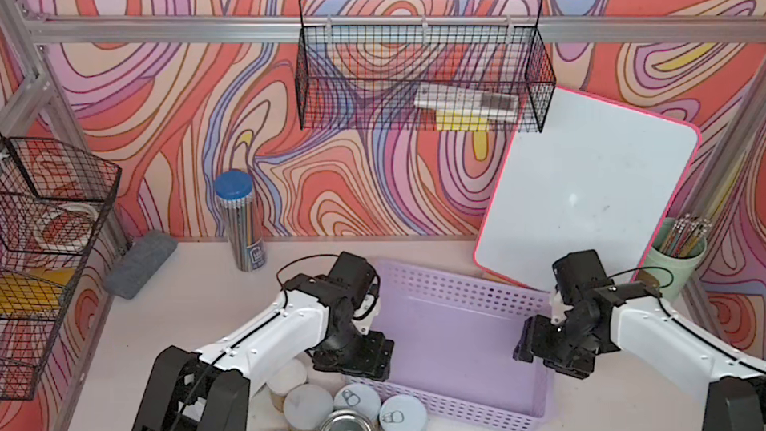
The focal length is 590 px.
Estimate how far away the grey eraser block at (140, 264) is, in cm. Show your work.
True size ~ 15.8 cm
Opposite edges: (111, 292), (168, 236)
Size in the image = sqrt((168 - 111)**2 + (292 - 236)**2) = 80 px
Depth = focal length * true size / size in the image = 590 * 15.8 / 80 = 116.5 cm
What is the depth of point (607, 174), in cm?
91.6
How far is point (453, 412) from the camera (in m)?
0.936
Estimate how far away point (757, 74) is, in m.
0.982
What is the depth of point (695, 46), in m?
0.955
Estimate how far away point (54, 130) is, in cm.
101.9
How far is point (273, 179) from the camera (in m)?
1.158
